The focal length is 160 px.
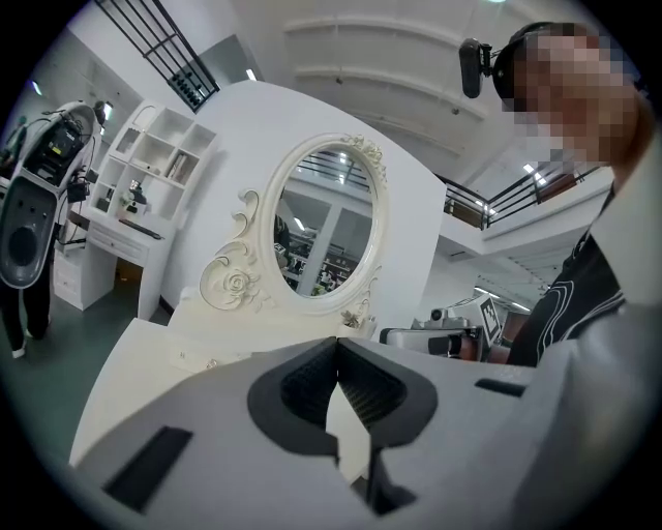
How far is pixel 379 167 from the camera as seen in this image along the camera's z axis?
1.909ft

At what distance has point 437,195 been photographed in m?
1.01

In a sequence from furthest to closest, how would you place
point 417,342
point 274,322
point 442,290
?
1. point 442,290
2. point 274,322
3. point 417,342

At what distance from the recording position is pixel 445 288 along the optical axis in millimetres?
3430

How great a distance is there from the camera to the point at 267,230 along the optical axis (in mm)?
373

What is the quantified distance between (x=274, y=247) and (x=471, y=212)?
13.353 ft

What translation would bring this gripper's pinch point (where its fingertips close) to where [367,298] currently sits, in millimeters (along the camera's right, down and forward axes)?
(157, 115, 598)

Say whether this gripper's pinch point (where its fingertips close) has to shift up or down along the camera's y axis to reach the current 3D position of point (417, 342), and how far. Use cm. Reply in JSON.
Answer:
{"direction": "down", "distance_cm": 3.2}

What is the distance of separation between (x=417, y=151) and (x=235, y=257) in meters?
5.47

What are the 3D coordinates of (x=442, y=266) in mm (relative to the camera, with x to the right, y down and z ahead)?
(2787, 97, 3487)

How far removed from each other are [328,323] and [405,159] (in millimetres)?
1302

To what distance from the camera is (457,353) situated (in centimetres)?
14.4

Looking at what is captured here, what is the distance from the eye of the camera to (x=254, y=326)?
1.275ft

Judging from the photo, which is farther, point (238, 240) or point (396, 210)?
point (396, 210)

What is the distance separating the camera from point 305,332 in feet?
1.62

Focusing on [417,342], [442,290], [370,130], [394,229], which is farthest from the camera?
[442,290]

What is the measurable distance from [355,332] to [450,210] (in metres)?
3.51

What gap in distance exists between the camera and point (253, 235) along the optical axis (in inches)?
14.18

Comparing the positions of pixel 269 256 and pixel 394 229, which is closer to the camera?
pixel 269 256

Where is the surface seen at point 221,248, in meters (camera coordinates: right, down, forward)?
(-0.261, -0.033, 0.323)

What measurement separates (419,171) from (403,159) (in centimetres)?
15.4

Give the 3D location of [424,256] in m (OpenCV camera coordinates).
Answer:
(0.610, -0.043, 0.944)

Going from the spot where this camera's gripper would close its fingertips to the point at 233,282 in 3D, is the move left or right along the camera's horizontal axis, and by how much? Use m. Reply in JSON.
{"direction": "left", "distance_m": 0.247}

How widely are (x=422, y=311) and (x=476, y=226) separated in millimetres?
2292

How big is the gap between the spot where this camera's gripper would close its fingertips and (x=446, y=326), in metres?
0.17

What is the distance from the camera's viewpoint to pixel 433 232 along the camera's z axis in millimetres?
976

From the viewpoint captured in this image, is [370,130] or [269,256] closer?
[269,256]
